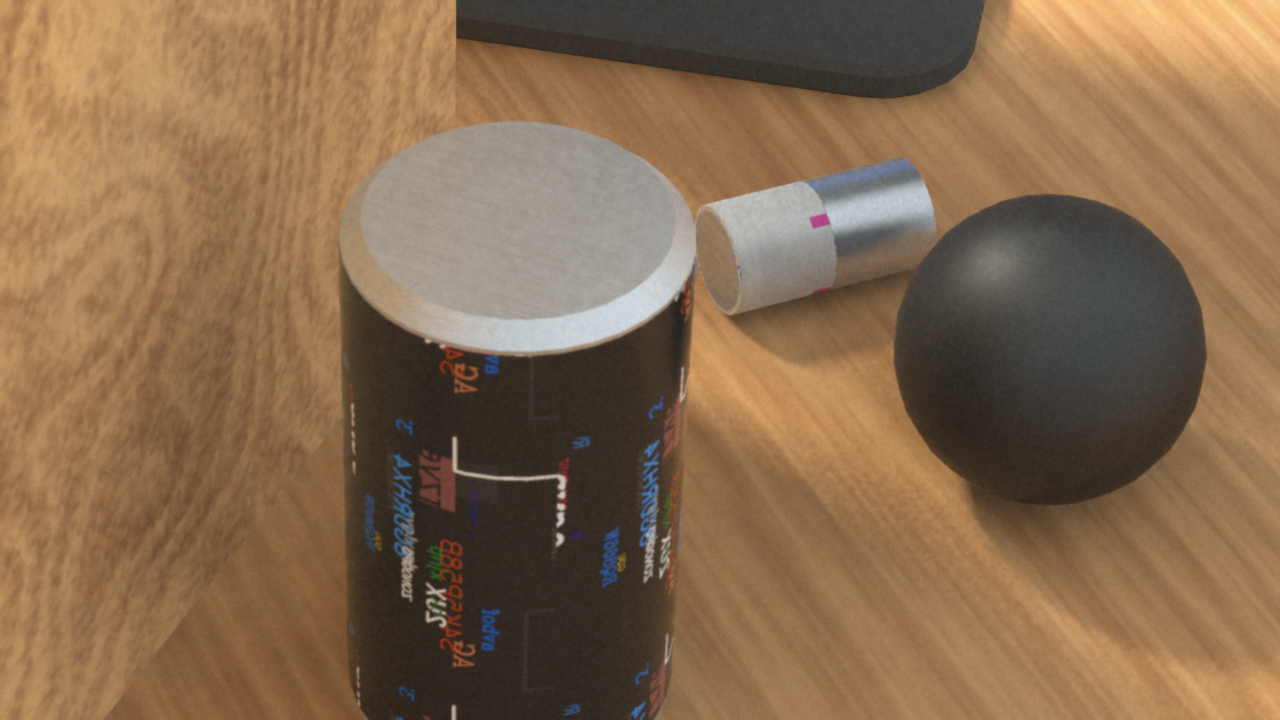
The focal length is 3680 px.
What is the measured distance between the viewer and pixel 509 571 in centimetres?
69.0

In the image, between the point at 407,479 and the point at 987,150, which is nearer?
the point at 407,479

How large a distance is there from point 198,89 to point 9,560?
3.75 inches

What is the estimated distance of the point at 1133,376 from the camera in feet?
2.49

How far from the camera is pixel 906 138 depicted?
0.90 m

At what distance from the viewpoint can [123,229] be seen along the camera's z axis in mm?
683

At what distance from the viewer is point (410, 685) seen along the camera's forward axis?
71.9cm

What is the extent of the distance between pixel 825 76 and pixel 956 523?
0.15m

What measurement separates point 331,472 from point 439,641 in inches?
4.08

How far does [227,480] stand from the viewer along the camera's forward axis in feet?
2.51

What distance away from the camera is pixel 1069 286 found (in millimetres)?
759

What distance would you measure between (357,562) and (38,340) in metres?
0.09

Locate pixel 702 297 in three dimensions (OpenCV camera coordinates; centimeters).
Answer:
(1.4, -1.4, 85.0)

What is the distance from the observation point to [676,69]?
91.4cm

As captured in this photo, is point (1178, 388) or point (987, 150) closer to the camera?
point (1178, 388)

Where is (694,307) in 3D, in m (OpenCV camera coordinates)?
(0.013, -0.012, 0.847)

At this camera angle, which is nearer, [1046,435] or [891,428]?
[1046,435]
